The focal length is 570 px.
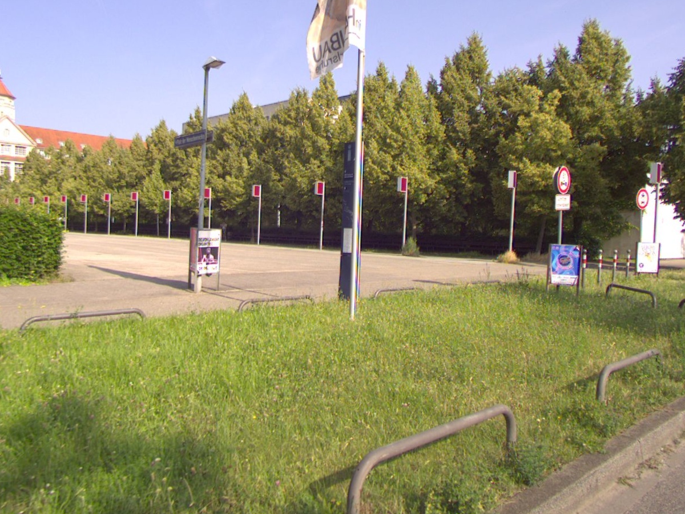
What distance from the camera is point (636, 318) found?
9737mm

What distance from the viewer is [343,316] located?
797 centimetres

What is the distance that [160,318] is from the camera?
718cm

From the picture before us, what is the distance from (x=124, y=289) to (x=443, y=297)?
611cm

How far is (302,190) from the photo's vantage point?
36.6m

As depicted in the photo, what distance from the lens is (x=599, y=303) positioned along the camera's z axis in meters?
11.0

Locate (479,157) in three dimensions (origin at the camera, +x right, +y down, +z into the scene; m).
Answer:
(7.55, -5.36, 32.79)

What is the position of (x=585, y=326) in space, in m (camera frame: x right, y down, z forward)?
(3.29, 0.91, 8.26)

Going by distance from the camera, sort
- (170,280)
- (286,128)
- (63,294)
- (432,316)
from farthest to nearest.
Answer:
(286,128)
(170,280)
(63,294)
(432,316)

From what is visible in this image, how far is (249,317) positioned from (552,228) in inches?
1181

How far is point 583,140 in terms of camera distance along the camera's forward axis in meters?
30.8

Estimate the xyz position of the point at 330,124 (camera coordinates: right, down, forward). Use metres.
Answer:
(-0.82, -8.26, 36.70)

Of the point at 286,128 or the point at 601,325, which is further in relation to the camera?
the point at 286,128

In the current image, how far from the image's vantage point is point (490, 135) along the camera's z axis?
1293 inches

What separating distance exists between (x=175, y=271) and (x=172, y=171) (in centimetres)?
4603

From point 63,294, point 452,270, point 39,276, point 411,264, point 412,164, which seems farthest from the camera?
point 412,164

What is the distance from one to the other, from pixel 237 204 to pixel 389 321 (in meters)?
37.3

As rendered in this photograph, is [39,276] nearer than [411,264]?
Yes

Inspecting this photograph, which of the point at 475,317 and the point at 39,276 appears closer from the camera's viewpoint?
the point at 475,317

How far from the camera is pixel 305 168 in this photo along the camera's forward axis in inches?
1466

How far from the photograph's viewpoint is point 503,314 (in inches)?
343

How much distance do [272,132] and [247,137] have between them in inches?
152

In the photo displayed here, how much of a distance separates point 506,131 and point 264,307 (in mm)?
28583
